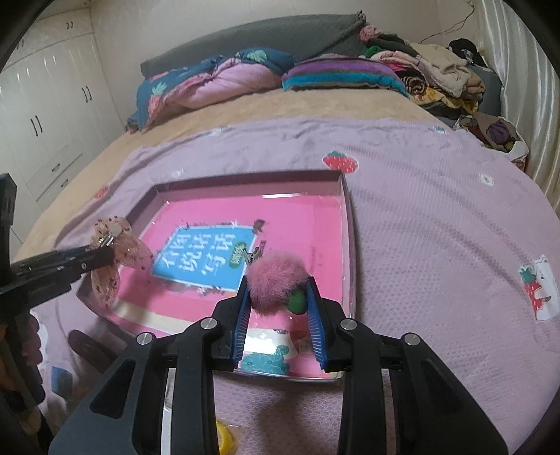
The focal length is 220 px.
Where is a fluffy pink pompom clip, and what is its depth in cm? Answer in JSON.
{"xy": [274, 281], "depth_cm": 10.8}
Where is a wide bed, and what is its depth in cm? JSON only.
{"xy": [245, 112], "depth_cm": 69.5}
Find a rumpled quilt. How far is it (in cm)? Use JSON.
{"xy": [210, 84], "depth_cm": 94.2}
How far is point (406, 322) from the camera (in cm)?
13.9
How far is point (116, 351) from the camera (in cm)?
15.4
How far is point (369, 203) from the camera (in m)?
0.239
